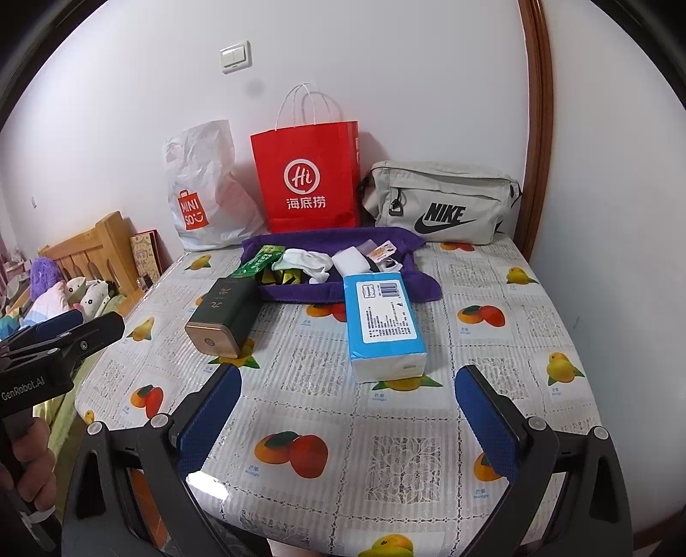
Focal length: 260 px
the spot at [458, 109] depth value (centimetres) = 51.6
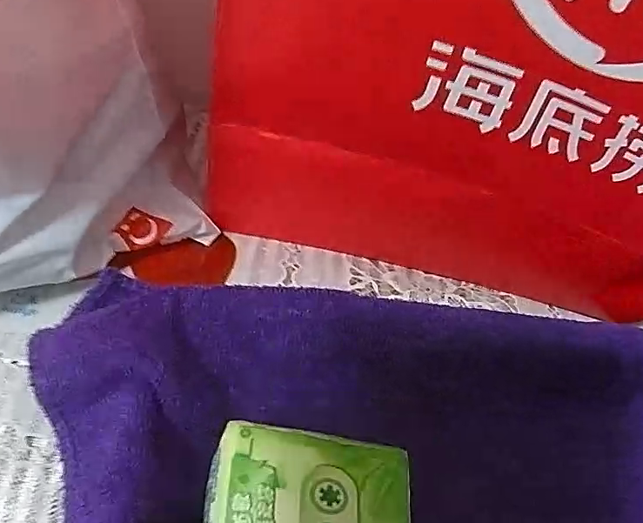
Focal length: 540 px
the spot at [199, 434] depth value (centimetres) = 13.5
